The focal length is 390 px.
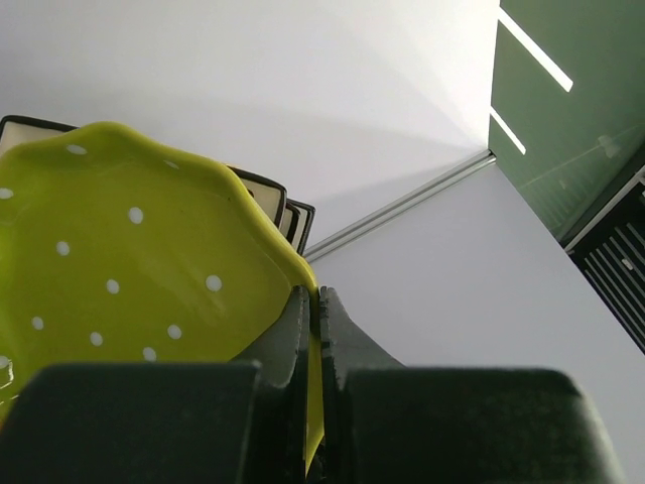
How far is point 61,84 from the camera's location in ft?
1.343

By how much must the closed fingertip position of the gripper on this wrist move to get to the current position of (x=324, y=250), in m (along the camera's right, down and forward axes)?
(0.002, -0.007, 0.845)

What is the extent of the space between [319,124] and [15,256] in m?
0.516

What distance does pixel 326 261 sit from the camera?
3.292 feet

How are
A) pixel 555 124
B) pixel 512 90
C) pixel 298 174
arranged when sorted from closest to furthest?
pixel 298 174 < pixel 512 90 < pixel 555 124

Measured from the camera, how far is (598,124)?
4.783 ft

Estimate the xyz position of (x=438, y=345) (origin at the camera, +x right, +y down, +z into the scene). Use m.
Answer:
(0.254, 0.220, 0.866)

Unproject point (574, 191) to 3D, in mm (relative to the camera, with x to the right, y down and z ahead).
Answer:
(1332, -290, 2065)

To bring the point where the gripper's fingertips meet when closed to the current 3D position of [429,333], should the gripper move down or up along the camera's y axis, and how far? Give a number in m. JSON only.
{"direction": "down", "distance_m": 0.177}

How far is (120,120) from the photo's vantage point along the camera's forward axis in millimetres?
473

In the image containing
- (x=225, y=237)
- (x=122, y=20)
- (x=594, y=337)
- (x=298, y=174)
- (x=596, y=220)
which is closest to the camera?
(x=225, y=237)

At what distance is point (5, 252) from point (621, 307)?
3728mm

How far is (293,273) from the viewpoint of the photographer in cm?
15.1

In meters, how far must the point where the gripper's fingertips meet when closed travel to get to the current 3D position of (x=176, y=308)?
0.063

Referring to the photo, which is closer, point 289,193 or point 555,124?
point 289,193

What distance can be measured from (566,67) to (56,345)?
139.3 cm

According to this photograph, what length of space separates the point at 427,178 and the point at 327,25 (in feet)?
1.736

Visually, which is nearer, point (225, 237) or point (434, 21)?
point (225, 237)

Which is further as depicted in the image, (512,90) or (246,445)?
(512,90)

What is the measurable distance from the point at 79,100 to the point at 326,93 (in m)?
0.319

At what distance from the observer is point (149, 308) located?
16.8cm

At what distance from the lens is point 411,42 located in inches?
22.24

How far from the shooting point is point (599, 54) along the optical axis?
110.9cm

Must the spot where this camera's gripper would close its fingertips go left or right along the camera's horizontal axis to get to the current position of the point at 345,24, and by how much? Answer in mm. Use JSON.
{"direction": "right", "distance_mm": 29}

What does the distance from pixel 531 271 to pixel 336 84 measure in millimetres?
595

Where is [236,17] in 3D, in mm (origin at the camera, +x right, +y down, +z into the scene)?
(-96, -251, 428)

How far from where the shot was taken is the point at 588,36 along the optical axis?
1.041 metres
